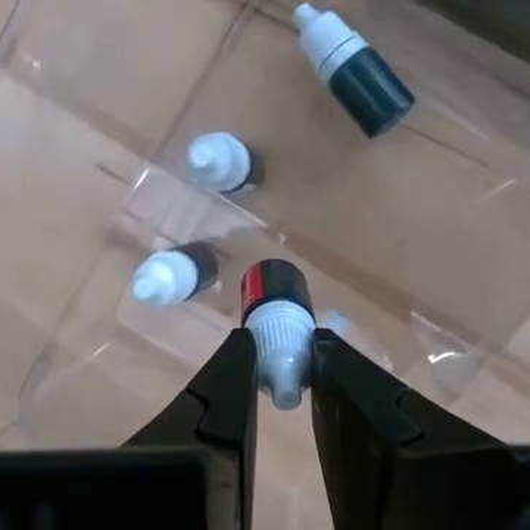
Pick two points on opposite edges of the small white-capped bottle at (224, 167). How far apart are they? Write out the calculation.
Real size: about 1.9 cm
Opposite edges: (224, 133), (224, 193)
Apparent size = 193 - 133 = 60 px
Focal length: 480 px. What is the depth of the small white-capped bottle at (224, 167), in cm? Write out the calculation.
Depth = focal length * real size / apparent size = 480 * 1.9 / 60 = 15.2 cm
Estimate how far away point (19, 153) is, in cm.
20.0
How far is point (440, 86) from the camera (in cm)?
16.3
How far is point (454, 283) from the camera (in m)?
0.172
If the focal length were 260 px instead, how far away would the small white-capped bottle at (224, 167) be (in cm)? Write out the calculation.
Depth = focal length * real size / apparent size = 260 * 1.9 / 60 = 8.2 cm
